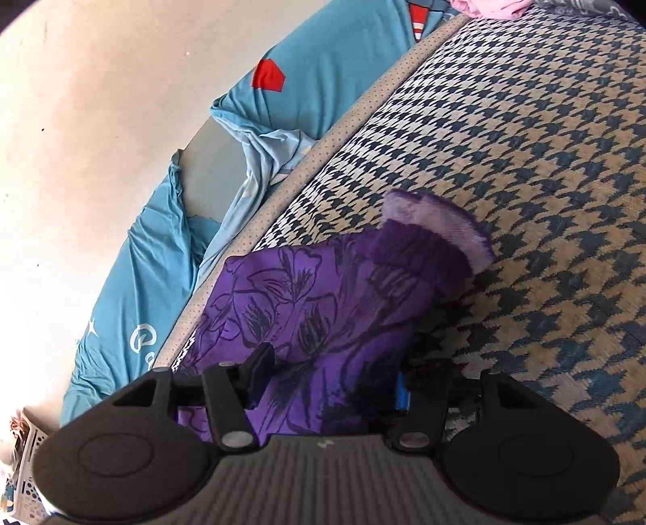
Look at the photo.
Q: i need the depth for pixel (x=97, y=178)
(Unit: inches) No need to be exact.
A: 16 inches
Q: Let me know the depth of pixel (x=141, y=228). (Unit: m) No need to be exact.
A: 0.42 meters
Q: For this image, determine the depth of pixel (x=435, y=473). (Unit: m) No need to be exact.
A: 0.05 meters
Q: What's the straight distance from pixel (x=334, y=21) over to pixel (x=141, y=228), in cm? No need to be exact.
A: 45 centimeters
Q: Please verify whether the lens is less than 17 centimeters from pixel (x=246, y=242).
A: no
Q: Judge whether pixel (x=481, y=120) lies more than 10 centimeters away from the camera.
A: yes
